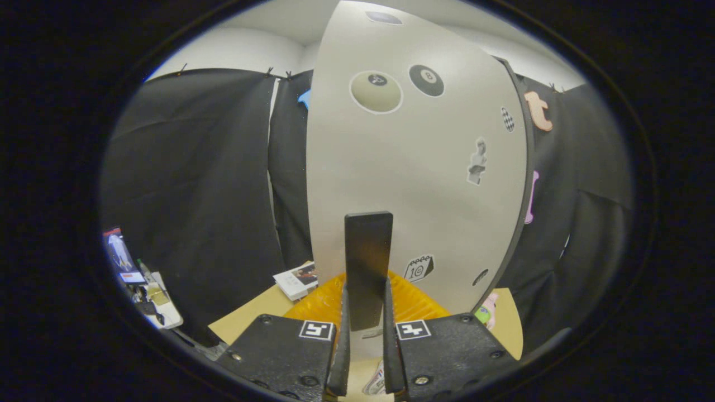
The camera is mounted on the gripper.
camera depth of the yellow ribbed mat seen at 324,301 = 0.093 metres
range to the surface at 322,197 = 0.113 metres
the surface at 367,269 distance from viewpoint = 0.113 metres
